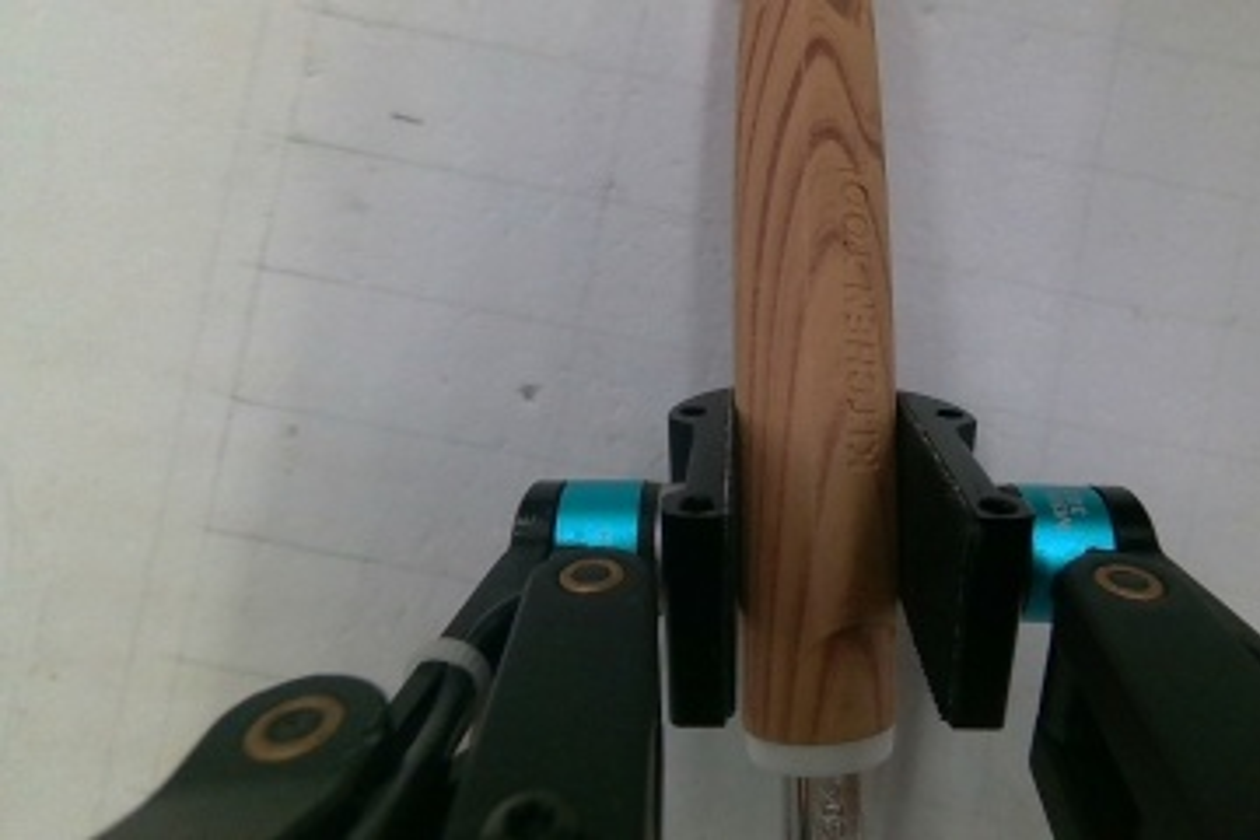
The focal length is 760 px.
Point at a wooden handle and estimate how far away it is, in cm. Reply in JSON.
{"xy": [817, 376], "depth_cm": 8.3}
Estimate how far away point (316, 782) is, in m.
0.049
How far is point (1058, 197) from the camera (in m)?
0.113
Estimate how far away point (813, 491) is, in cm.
8.2
